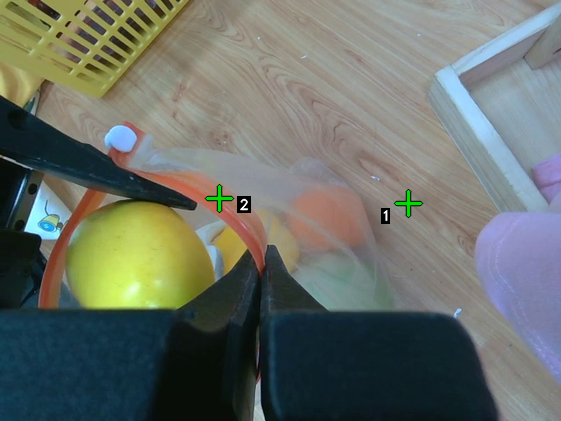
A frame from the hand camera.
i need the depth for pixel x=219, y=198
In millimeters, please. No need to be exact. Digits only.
124
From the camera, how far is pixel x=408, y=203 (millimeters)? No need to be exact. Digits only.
343
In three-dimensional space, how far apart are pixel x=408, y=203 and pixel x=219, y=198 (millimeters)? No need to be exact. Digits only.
268
